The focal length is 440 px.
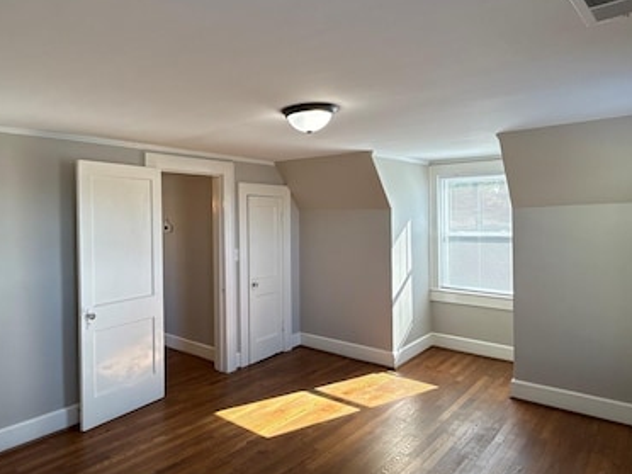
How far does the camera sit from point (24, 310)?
9.46 feet

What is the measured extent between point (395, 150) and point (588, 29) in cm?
282

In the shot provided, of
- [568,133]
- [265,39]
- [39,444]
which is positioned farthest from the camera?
[568,133]

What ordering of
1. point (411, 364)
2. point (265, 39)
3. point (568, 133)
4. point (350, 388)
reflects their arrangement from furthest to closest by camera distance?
point (411, 364)
point (350, 388)
point (568, 133)
point (265, 39)

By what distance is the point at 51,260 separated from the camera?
3.05 meters

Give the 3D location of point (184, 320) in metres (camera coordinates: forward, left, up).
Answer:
(5.21, 1.64, -1.02)

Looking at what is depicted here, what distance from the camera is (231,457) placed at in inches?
118

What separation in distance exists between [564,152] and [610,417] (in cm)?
209

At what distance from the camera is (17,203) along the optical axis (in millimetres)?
2818

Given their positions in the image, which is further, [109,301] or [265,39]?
[109,301]

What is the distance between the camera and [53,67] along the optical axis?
170cm

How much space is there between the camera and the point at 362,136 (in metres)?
3.74

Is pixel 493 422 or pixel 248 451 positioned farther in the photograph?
pixel 493 422

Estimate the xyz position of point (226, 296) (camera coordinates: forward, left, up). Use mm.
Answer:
(4588, 979, -625)

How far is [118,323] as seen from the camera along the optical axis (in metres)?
3.41

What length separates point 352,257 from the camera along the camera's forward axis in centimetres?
521

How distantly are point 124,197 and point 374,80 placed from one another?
227cm

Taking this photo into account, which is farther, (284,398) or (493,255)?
(493,255)

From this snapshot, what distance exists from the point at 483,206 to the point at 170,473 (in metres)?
4.32

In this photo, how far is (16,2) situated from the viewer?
1.16 m

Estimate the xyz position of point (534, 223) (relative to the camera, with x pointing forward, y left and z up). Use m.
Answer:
(4.20, -1.79, 0.13)

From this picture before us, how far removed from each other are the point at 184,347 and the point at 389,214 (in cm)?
286

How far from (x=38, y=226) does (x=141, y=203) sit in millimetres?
867
